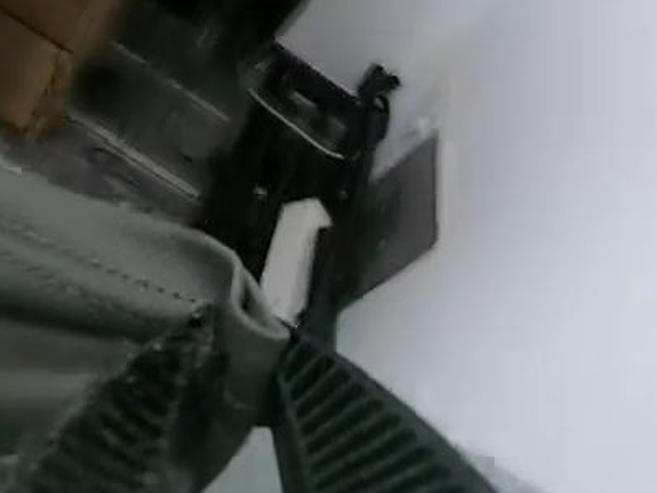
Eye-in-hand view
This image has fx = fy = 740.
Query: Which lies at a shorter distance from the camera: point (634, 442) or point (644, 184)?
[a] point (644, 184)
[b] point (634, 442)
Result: b
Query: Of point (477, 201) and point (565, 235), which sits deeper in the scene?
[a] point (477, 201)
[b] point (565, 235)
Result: a
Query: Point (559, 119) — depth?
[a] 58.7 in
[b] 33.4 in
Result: b
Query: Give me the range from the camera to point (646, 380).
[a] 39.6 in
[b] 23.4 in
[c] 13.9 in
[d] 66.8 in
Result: b
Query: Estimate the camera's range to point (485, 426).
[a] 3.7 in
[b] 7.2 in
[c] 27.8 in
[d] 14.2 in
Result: c
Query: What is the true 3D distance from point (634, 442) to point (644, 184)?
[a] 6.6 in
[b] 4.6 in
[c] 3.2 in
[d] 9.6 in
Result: d
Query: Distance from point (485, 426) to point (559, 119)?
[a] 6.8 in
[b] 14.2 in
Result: b
